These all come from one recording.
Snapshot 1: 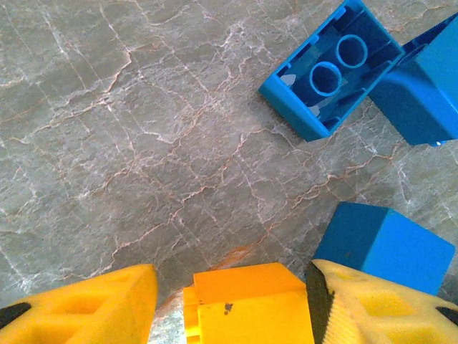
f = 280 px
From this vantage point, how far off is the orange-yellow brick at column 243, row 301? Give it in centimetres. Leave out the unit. 9.0
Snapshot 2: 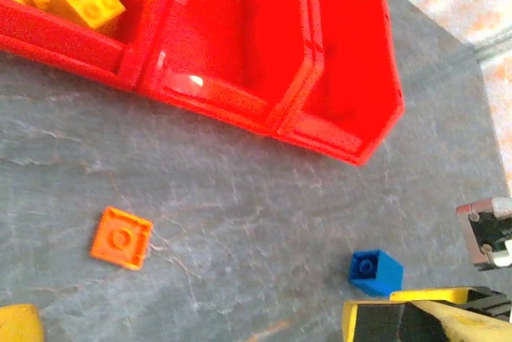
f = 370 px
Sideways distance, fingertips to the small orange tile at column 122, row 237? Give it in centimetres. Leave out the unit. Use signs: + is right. -6.3
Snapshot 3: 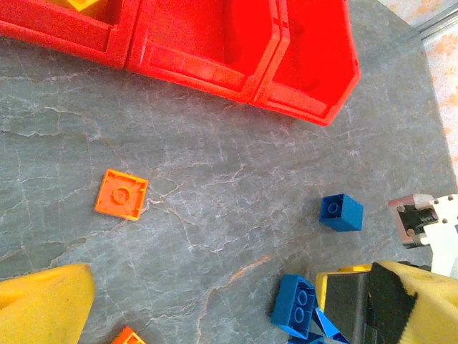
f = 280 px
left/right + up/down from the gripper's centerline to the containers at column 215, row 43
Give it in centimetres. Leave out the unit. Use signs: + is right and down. -1.6, -6.6
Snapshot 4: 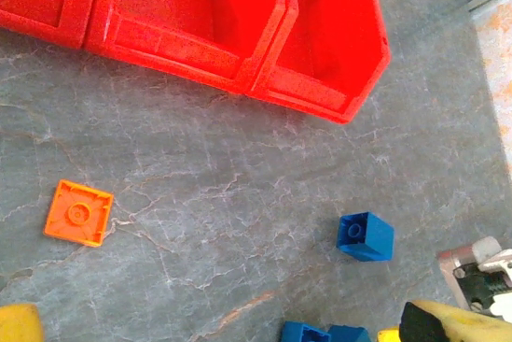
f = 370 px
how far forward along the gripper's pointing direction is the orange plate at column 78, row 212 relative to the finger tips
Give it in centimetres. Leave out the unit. 11.7
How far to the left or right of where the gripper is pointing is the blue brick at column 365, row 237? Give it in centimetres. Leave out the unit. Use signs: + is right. 12.8
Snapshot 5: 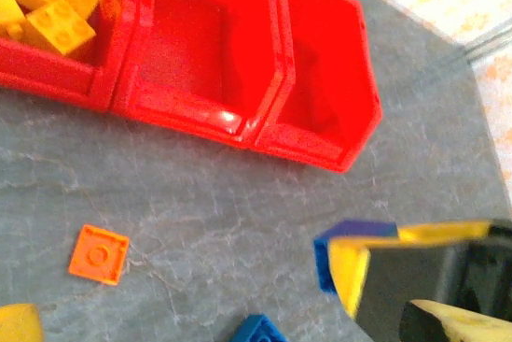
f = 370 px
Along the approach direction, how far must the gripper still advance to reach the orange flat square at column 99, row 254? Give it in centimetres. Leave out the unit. 13.0
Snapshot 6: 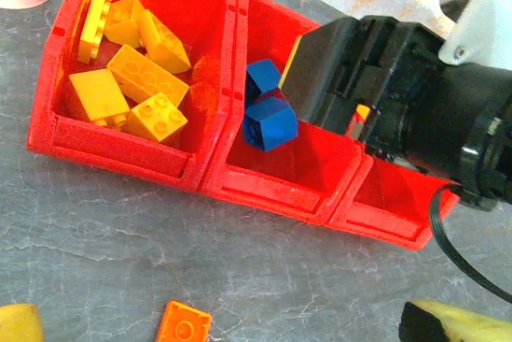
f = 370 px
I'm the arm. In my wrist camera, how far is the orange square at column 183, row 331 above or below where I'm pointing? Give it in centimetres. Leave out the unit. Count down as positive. 12.8
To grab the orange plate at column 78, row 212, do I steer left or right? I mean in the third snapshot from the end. left
